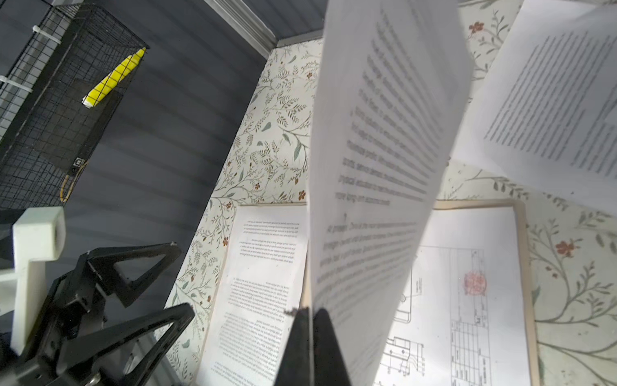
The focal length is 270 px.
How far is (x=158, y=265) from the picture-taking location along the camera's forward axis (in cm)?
31.1

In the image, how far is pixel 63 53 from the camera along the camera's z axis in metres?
0.464

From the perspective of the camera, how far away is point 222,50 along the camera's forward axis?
0.677 metres

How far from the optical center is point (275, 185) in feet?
1.769

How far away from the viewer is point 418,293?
32.2cm

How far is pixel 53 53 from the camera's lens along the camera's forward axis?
1.496ft

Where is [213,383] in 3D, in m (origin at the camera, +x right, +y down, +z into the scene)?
(-0.157, 0.294, 0.487)

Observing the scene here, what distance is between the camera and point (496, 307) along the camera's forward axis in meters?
0.275

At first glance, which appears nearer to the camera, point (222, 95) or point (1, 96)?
point (1, 96)

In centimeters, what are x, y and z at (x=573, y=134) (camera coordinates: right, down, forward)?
(27.3, -5.7, 27.2)

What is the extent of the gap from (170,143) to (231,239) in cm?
26.6

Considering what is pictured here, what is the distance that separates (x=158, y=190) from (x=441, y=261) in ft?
1.968

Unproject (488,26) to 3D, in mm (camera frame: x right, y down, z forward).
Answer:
(250, -216, 358)

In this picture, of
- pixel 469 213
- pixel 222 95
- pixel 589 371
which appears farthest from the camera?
pixel 222 95

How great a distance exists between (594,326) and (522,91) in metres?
0.231

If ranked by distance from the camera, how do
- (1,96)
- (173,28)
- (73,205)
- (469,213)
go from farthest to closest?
(173,28)
(73,205)
(1,96)
(469,213)

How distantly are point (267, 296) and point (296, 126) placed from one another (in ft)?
0.982

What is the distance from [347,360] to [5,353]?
250 mm

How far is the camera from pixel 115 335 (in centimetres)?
20.1

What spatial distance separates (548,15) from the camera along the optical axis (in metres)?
0.314

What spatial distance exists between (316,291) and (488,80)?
0.378m

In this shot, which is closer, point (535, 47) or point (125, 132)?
point (535, 47)

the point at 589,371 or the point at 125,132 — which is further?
the point at 125,132
